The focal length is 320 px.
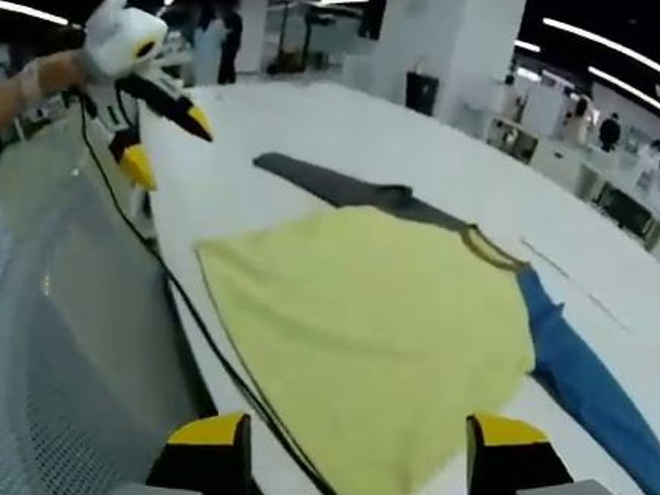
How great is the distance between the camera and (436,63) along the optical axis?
2.528 meters

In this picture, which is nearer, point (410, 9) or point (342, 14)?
point (410, 9)

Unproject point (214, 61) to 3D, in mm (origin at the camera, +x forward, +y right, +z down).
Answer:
(4459, -1958, -3105)

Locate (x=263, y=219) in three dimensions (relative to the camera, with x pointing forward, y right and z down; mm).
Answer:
(470, -99, -42)

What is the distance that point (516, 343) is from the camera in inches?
12.57

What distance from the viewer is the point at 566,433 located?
0.224 m

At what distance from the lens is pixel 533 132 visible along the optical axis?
6.632ft

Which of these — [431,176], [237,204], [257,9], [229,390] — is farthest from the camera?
[257,9]

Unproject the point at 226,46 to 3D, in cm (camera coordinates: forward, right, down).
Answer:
(438.2, -176.2, -334.8)

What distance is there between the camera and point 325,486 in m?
0.190

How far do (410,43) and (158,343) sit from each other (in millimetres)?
3362

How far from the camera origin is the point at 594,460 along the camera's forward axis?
0.191 m

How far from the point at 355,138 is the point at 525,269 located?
592 mm

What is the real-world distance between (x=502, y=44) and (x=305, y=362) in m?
3.636

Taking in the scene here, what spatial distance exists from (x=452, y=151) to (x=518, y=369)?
81.6 cm

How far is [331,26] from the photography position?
19.394 ft

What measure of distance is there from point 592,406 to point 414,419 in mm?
235

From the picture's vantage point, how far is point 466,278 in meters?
0.411

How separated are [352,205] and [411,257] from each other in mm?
147

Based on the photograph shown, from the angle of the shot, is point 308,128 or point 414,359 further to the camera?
point 308,128

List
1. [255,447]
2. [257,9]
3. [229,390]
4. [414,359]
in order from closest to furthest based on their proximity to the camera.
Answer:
1. [255,447]
2. [229,390]
3. [414,359]
4. [257,9]

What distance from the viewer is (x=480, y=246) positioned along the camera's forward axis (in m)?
0.484

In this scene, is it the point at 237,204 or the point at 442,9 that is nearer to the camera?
the point at 237,204
